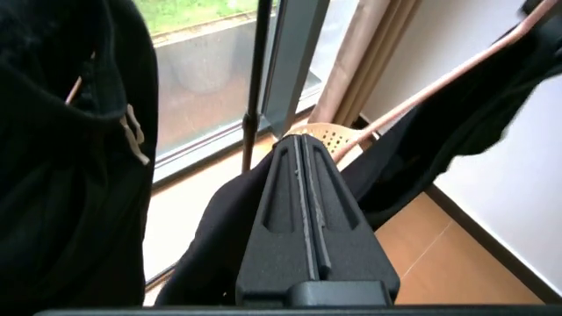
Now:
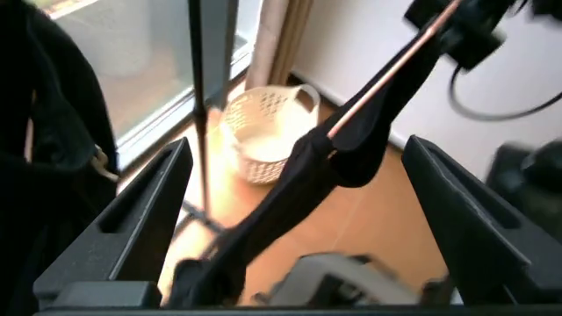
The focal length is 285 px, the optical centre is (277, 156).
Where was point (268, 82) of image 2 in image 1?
[332, 121]
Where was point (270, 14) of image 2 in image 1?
[348, 54]
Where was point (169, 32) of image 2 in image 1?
[249, 56]
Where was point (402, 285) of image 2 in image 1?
out of view
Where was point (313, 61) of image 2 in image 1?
[383, 110]
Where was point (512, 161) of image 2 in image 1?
out of view
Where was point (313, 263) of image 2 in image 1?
out of view
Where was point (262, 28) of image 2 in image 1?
[337, 66]
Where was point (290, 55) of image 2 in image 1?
[360, 98]
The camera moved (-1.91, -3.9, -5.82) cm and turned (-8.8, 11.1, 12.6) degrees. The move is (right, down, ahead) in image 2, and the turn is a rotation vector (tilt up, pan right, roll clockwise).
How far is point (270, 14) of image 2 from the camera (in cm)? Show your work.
Same point in image 1: (348, 54)
Lens distortion: small
Without the rotation = (348, 54) rotated by (8.8, -11.1, -12.6) degrees = (265, -3)
Shift in y = -3 - 14 = -17 px
Pixels from centre = -3 - 156 = -159 px
Depth = (focal length × move down - pixels from centre × move ahead) / shift = (285 × (-3.9) - (-159) × (-5.82)) / (-17) = (-1111.5 - 925.38) / (-17) = -2036.88 / (-17) = 119.8 cm
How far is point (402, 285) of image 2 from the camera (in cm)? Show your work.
Same point in image 1: out of view, so can't triangulate
Estimated depth ≈ 109.0 cm
